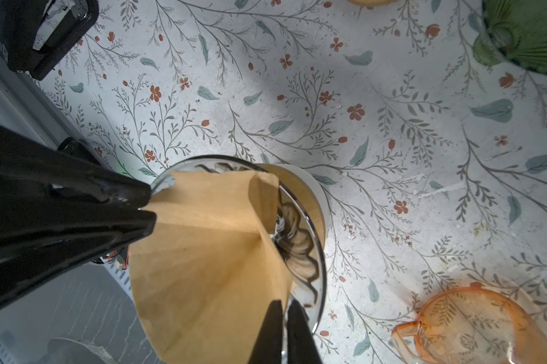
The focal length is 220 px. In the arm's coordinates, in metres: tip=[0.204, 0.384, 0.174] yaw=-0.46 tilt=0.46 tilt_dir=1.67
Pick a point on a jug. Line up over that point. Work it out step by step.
Jug: at (482, 344)
Where the gripper would land: (319, 223)
Error right in the image ≈ 0.167 m
Error up in the image ≈ -0.110 m
Image right, in the arm's axes = (cos(yaw), sin(yaw)) = (cos(-0.46), sin(-0.46)) = (0.896, -0.444)
Image up, in the arm's axes = (-sin(yaw), cos(yaw)) = (0.444, 0.896)
Move = error right * image right + error up * image up = 0.167 * (0.896, -0.444) + (-0.110) * (0.444, 0.896) = (0.101, -0.173) m
Target = tip + move = (0.204, 0.384) + (0.101, -0.173) = (0.305, 0.211) m
Distance to move = sqrt(0.101^2 + (-0.173)^2) = 0.200 m
Lined up before moving (within 0.02 m)? 0.200 >= 0.02, so no
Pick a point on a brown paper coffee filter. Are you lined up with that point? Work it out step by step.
Brown paper coffee filter: at (206, 336)
Where the gripper would land: (319, 223)
Error right in the image ≈ -0.046 m
Error up in the image ≈ -0.026 m
Image right, in the arm's axes = (cos(yaw), sin(yaw)) = (cos(-0.46), sin(-0.46)) = (0.896, -0.444)
Image up, in the arm's axes = (-sin(yaw), cos(yaw)) = (0.444, 0.896)
Move = error right * image right + error up * image up = -0.046 * (0.896, -0.444) + (-0.026) * (0.444, 0.896) = (-0.053, -0.003) m
Target = tip + move = (0.204, 0.384) + (-0.053, -0.003) = (0.151, 0.381) m
Distance to move = sqrt((-0.053)^2 + (-0.003)^2) = 0.053 m
Lined up (within 0.02 m)? 0.053 >= 0.02, so no
